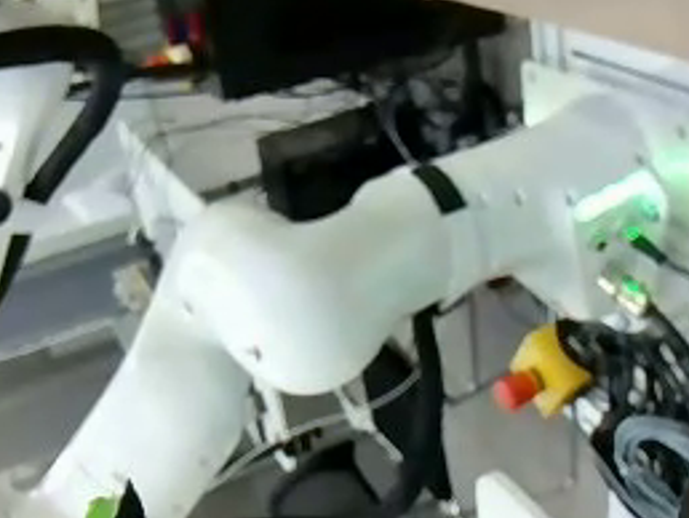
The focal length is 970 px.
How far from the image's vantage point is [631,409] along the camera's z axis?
0.922 meters

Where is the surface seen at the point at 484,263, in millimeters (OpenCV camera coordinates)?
(111, 3, 776)

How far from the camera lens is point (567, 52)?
0.888 metres

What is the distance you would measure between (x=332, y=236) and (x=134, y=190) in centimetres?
229.7

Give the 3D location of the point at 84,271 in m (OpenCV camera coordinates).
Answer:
(-1.286, 0.061, 4.756)

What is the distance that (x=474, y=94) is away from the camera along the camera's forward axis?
2.528 metres

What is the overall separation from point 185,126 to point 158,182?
491 millimetres

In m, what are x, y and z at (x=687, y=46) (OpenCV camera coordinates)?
(0.197, -0.121, 0.532)

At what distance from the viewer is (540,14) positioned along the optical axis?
65.5 cm

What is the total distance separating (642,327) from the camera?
84.4 centimetres

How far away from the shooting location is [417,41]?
2.022 metres

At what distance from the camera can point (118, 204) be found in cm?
303.2

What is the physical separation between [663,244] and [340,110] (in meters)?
2.329

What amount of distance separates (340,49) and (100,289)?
3218 millimetres

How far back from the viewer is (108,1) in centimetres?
218.4

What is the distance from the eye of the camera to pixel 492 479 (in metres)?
1.096

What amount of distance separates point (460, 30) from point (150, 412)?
1.483 meters

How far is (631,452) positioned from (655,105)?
1.092ft
